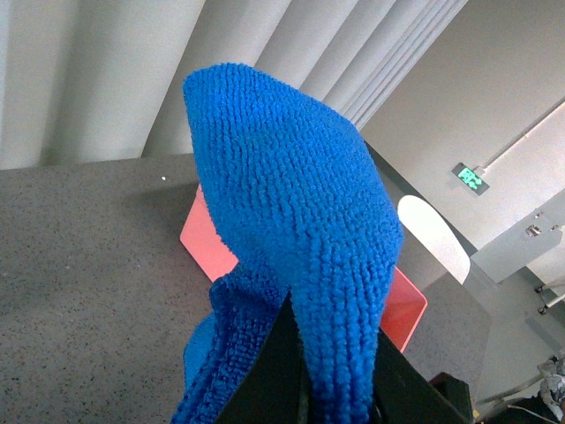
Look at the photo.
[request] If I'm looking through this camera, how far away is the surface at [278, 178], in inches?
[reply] Its depth is about 3.7 inches.
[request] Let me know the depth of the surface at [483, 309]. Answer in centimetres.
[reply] It's 91.9 centimetres away.
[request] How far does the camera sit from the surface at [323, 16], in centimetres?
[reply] The surface at [323, 16] sits about 58.2 centimetres away.
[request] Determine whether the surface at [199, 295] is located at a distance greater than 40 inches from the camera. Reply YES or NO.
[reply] NO
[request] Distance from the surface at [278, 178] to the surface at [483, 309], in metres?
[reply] Estimated: 1.014 metres.
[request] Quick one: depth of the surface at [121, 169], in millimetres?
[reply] Close to 553 millimetres.
